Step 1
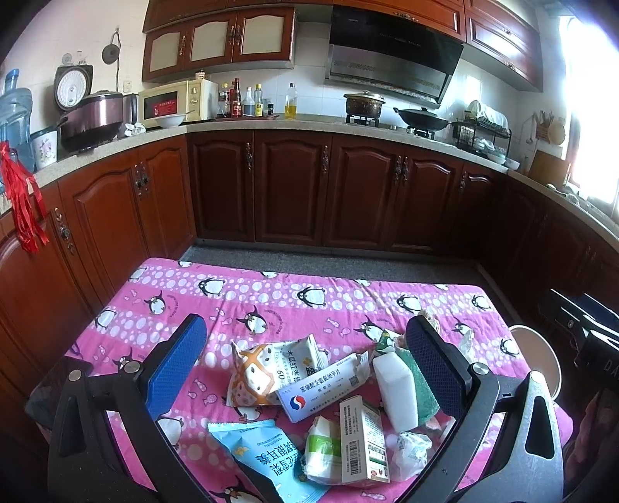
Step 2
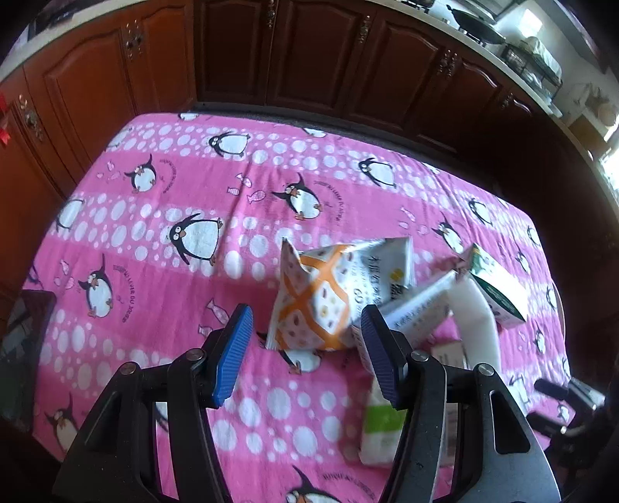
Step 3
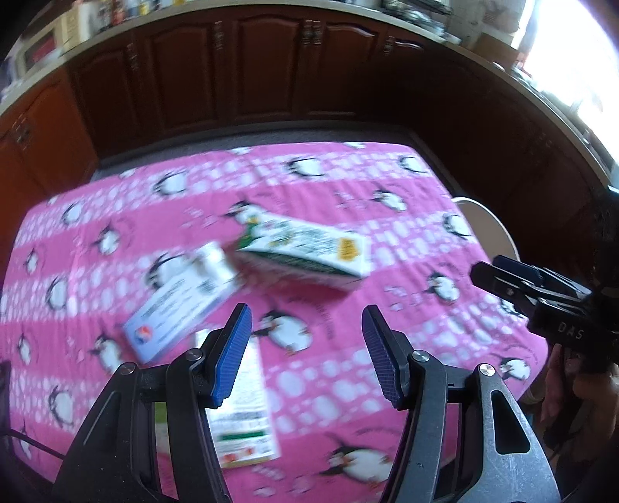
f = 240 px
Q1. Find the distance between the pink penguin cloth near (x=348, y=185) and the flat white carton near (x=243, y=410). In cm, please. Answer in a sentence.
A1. That's roughly 29.2 cm.

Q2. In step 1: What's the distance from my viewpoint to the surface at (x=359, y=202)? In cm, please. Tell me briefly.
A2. Around 130.5 cm.

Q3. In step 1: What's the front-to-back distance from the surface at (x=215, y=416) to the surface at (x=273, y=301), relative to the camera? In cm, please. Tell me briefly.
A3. by 18.6 cm

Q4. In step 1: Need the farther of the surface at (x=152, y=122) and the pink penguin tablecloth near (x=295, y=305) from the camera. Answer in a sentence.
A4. The surface at (x=152, y=122) is the farther one.

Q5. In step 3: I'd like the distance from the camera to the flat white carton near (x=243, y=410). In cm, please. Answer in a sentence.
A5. It's 13.5 cm away.

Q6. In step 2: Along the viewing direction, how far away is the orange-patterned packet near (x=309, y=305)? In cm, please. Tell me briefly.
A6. Roughly 15.7 cm.

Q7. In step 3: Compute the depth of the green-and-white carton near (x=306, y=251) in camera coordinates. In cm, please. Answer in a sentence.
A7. The camera is 21.4 cm from the green-and-white carton near (x=306, y=251).

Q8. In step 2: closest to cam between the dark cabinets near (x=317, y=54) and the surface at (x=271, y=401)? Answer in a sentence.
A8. The surface at (x=271, y=401) is nearer the lens.

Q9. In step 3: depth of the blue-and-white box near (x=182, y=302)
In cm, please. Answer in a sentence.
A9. That's 19.3 cm.

